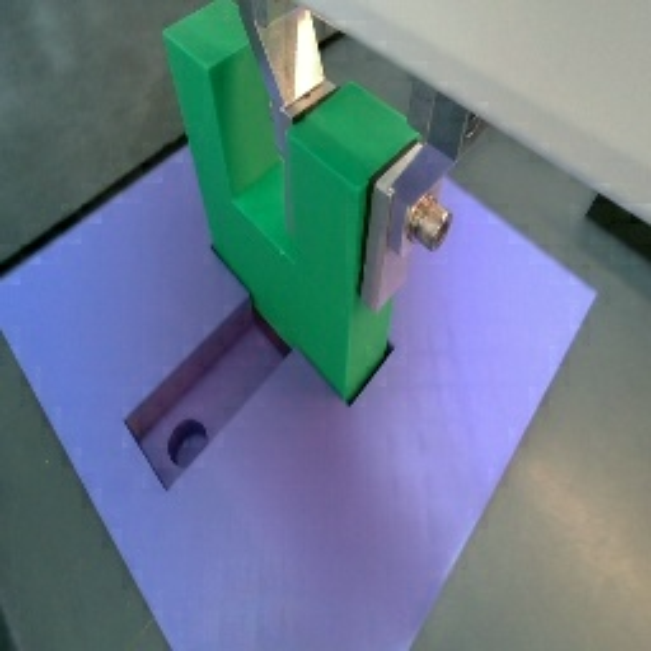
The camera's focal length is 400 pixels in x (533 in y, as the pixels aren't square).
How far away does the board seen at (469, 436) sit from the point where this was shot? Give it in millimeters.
177
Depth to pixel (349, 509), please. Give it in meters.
0.163
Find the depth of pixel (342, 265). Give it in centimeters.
13.7
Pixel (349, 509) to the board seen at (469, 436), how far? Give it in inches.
2.3
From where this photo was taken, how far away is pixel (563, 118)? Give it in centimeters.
6.1
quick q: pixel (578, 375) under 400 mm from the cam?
yes
